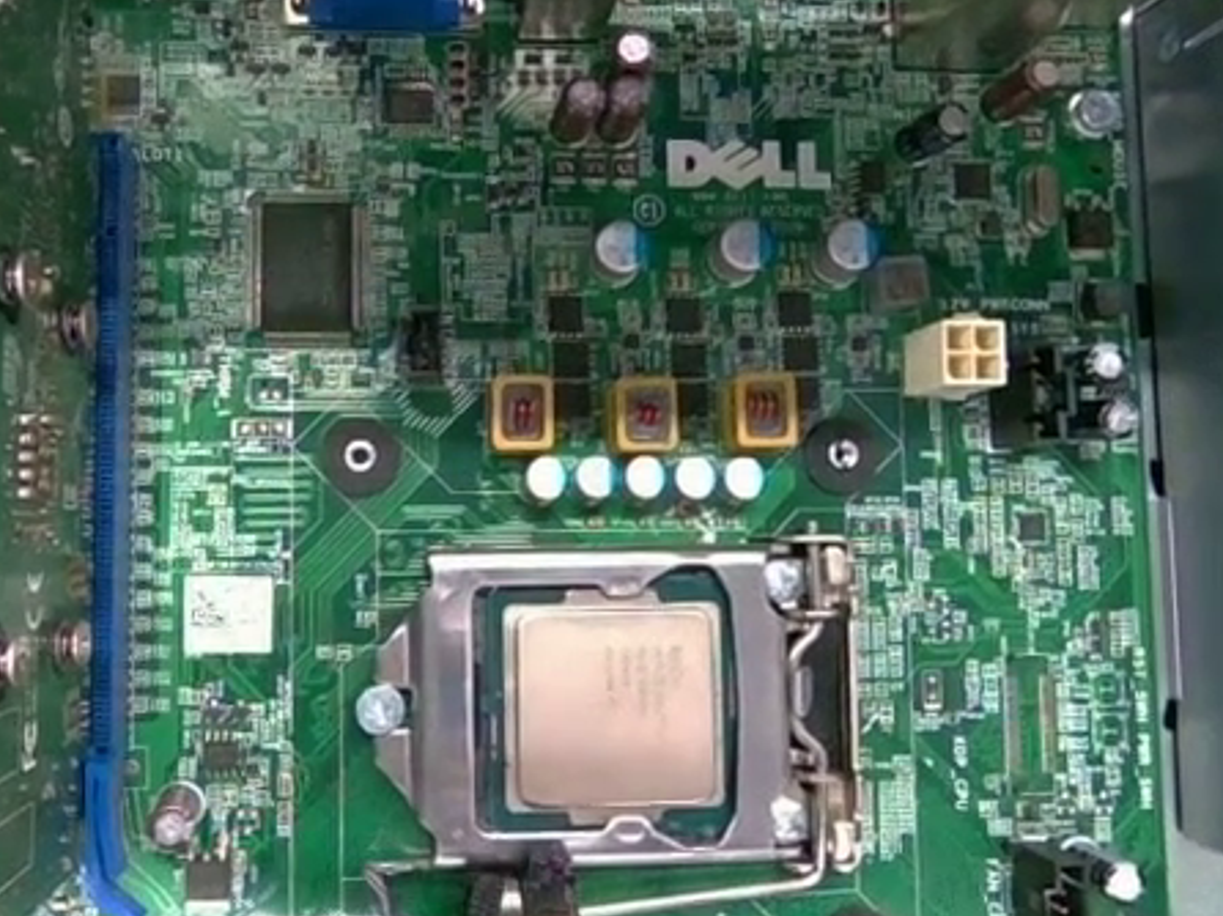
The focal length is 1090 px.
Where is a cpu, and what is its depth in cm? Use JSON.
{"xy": [618, 719], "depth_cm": 16.1}
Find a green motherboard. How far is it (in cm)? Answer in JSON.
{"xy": [478, 157], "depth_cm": 17.1}
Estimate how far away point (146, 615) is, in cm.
16.3
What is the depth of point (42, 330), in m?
0.129
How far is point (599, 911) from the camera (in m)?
0.163
